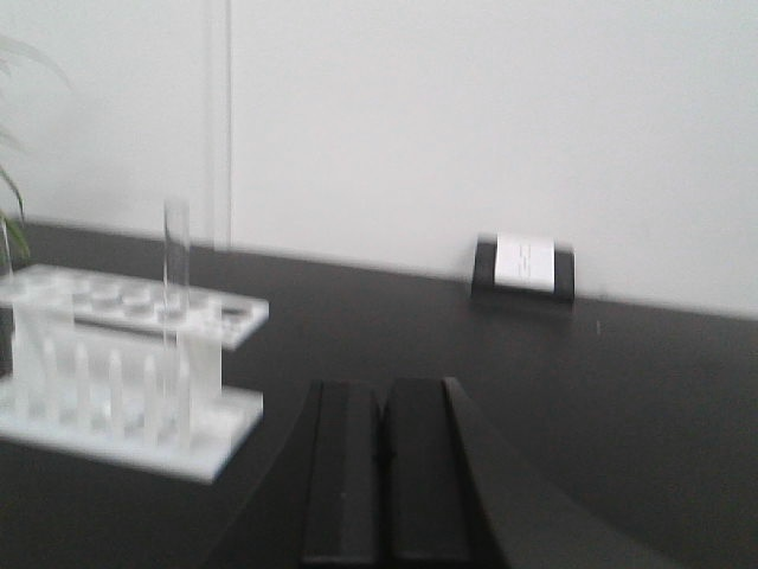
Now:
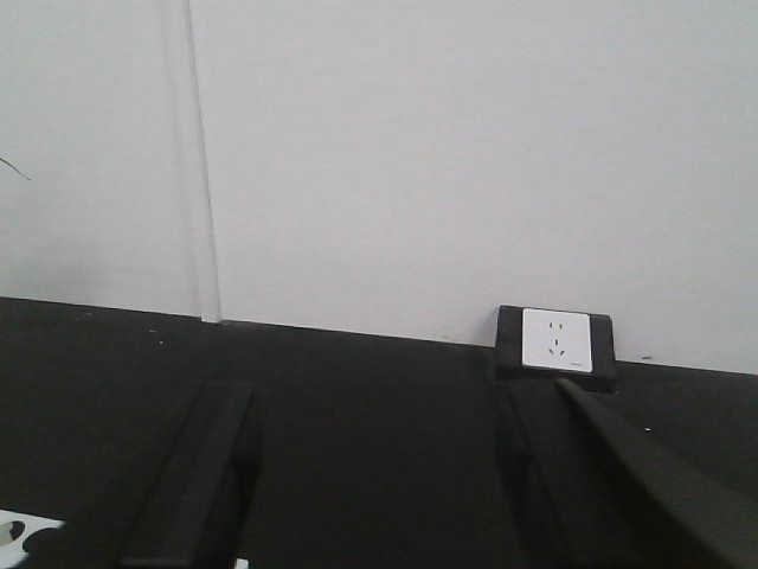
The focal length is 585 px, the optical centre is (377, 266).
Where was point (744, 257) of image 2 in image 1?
[685, 195]
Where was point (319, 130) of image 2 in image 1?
[332, 72]
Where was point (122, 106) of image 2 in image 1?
[164, 44]
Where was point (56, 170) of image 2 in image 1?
[98, 99]
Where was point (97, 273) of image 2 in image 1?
[123, 196]
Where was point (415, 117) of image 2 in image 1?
[414, 63]
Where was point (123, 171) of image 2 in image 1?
[158, 102]
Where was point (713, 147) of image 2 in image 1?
[659, 97]
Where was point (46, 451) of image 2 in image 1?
hidden
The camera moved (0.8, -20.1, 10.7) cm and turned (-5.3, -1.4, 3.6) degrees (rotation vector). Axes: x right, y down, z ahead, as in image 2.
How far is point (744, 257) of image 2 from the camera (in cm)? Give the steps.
In image 1: (685, 195)
Lens distortion: small
Without the rotation = (685, 195) rotated by (5.3, 1.4, -3.6) degrees = (702, 118)
Shift in y = 118 − 257 = -139 px
Pixels from centre = 118 − 266 = -148 px
Depth = (focal length × move down − pixels from centre × move ahead) / shift = (585 × (-20.1) − (-148) × 10.7) / (-139) = (-11758.5 − (-1583.6)) / (-139) = -10174.9 / (-139) = 73.2 cm
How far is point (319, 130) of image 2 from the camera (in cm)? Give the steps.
In image 1: (332, 72)
Lens distortion: small
Without the rotation = (332, 72) rotated by (5.3, 1.4, -3.6) degrees = (331, 13)
Shift in y = 13 − 130 = -117 px
Pixels from centre = 13 − 266 = -253 px
Depth = (focal length × move down − pixels from centre × move ahead) / shift = (585 × (-20.1) − (-253) × 10.7) / (-117) = (-11758.5 − (-2707.1)) / (-117) = -9051.4 / (-117) = 77.4 cm
